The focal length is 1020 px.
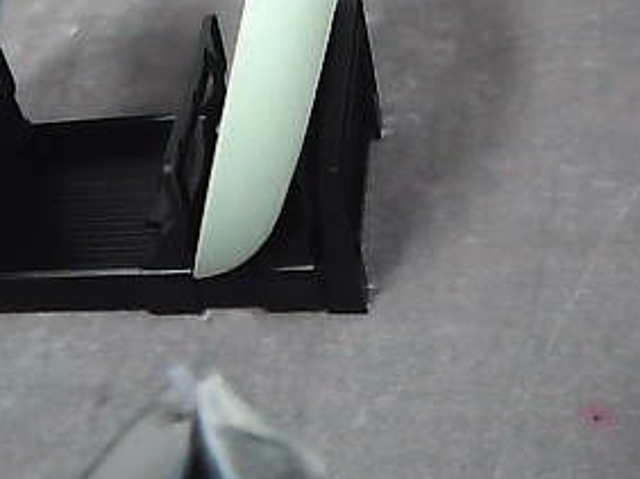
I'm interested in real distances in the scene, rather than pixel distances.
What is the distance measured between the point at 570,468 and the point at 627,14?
0.253 m

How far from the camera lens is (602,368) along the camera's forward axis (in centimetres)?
38.1

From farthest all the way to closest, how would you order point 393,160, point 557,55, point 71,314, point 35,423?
1. point 557,55
2. point 393,160
3. point 71,314
4. point 35,423

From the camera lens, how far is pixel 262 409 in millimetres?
390

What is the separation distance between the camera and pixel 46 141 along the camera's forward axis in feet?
1.640

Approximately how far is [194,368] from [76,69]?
0.766 ft

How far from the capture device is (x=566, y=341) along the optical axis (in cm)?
39.1

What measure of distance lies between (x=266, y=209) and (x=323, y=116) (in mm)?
56

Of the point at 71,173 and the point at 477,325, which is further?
the point at 71,173

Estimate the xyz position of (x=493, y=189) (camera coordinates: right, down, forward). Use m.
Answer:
(0.074, -0.022, 0.450)

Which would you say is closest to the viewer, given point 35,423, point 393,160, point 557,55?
point 35,423

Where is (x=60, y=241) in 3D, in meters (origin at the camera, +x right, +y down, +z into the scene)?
(-0.120, 0.001, 0.463)

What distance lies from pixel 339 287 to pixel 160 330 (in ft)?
0.258

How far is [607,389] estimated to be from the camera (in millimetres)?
375

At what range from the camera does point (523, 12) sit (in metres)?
0.532

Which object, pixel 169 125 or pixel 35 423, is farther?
pixel 169 125

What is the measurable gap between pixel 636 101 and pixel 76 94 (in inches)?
11.18

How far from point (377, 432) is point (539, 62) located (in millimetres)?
216

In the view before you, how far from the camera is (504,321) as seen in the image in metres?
0.402

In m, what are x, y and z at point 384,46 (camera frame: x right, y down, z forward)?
(0.033, -0.100, 0.533)

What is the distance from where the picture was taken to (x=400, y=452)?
369 mm

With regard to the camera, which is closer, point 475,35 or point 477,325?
point 477,325

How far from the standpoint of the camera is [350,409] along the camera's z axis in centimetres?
38.4
